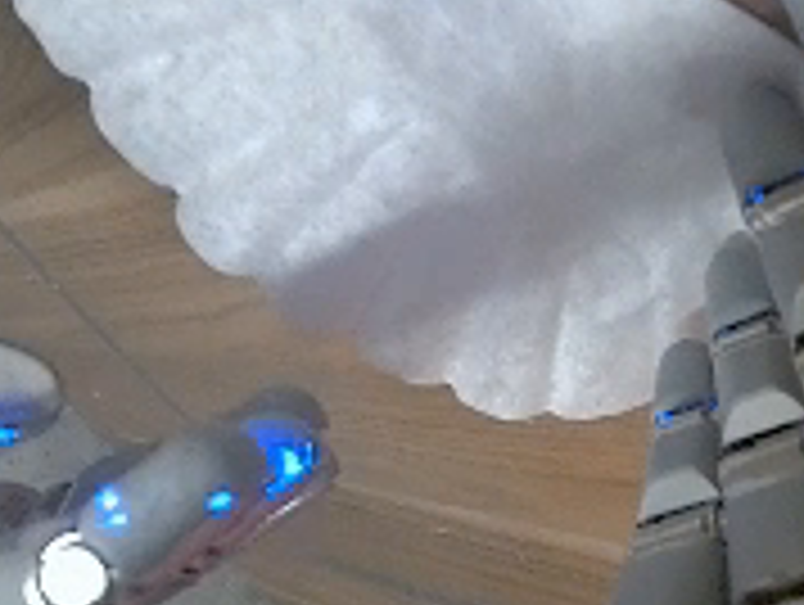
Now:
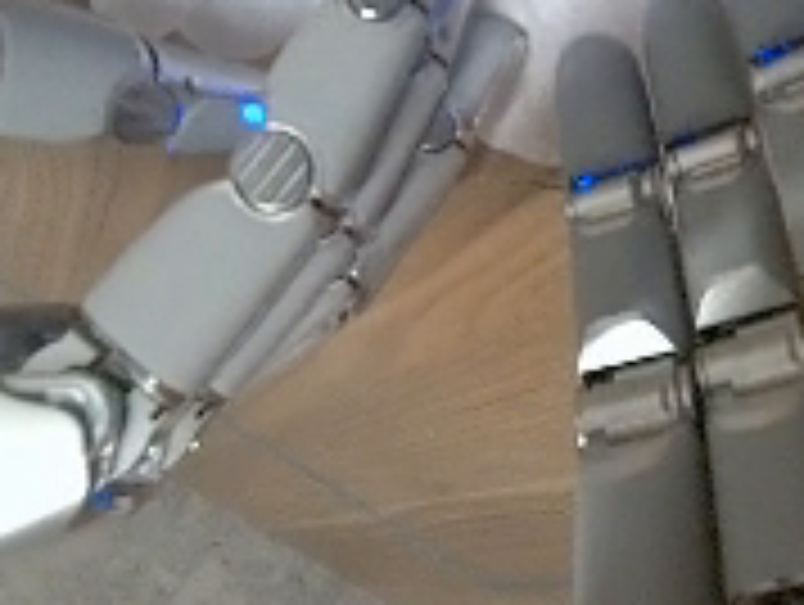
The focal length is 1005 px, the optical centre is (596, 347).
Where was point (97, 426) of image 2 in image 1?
moved
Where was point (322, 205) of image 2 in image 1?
moved
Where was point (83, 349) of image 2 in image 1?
moved
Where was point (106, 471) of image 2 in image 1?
moved
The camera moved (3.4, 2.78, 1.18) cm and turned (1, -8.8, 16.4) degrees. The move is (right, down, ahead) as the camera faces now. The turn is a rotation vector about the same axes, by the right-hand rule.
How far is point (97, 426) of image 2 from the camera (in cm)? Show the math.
Match in image 1: it moved, so can't triangulate
Depth by eye ~ 17.5 cm
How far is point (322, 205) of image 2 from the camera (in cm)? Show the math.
Match in image 1: it moved, so can't triangulate
Depth by eye ~ 18.5 cm
